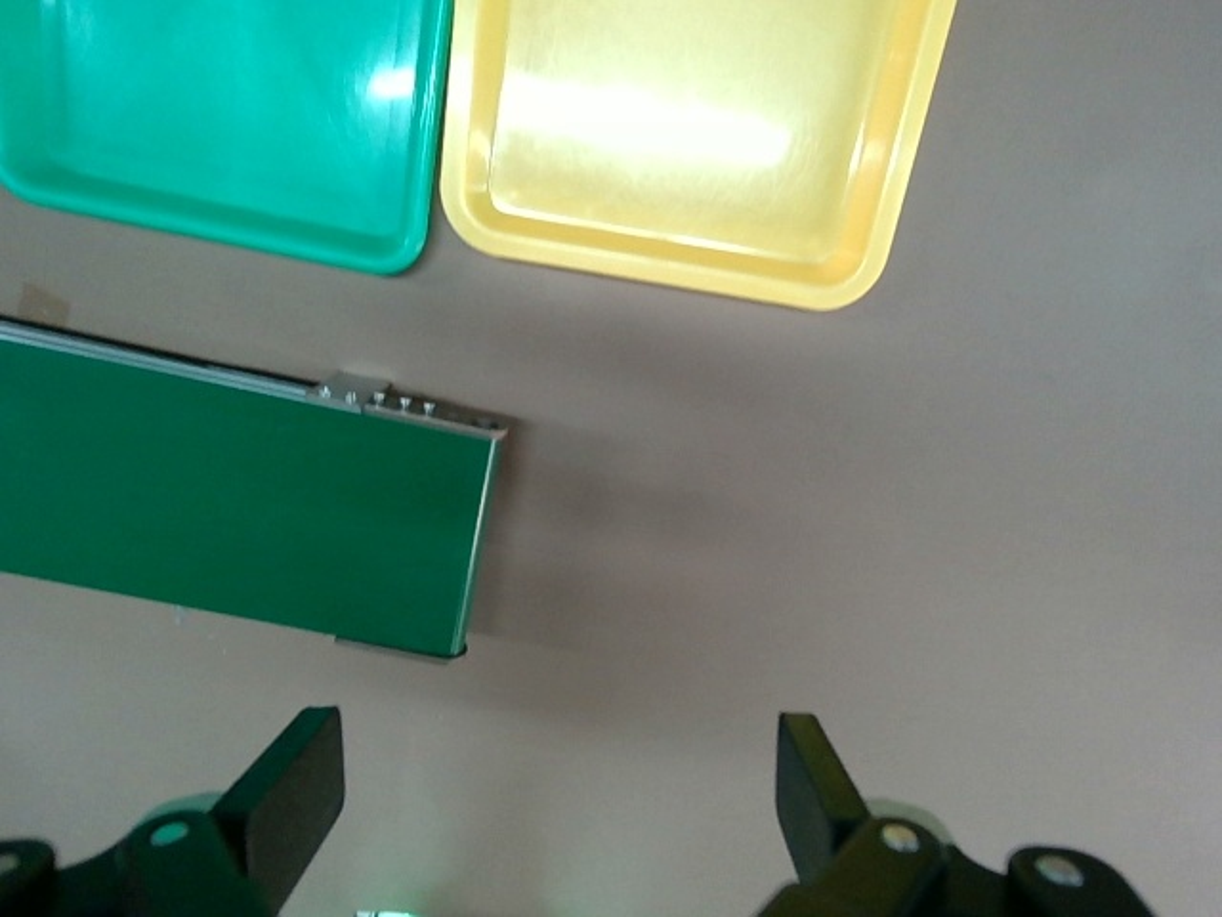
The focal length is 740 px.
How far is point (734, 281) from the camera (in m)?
0.444
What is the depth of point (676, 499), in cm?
51.4
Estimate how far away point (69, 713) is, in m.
0.568
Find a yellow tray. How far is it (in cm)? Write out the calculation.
Position in the image: (701, 144)
Opposite edges: (443, 154), (913, 154)
Size in the image = 913 - 443 = 470 px
True size: about 26.8 cm
Depth = focal length * true size / size in the image = 740 * 26.8 / 470 = 42.2 cm
